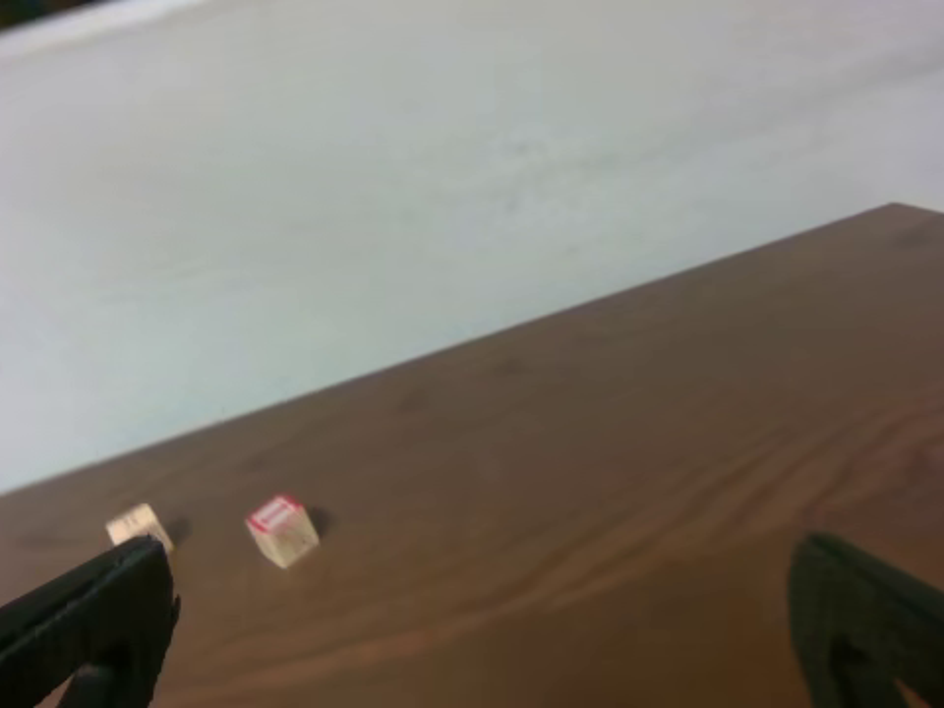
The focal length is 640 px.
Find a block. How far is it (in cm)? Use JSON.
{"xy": [282, 528], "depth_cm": 40.2}
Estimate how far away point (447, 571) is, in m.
0.369
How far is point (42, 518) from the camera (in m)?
0.553
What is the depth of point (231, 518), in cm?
47.6
